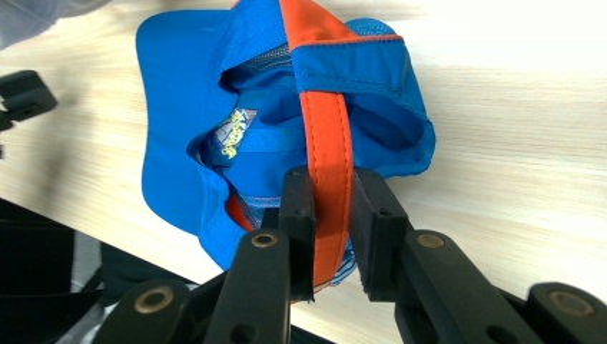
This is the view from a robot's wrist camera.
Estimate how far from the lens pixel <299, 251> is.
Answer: Maybe 7.8 centimeters.
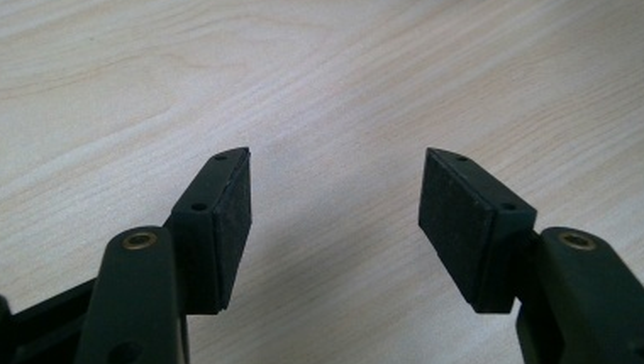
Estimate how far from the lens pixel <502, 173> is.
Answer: Maybe 14.1 centimeters.
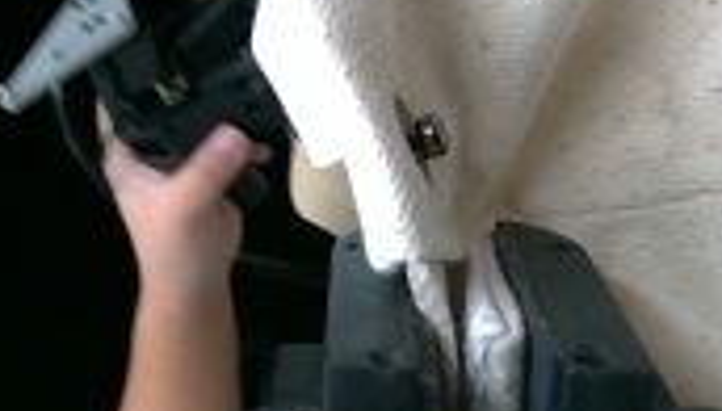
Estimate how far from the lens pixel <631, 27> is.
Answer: Maybe 15.1 centimeters.
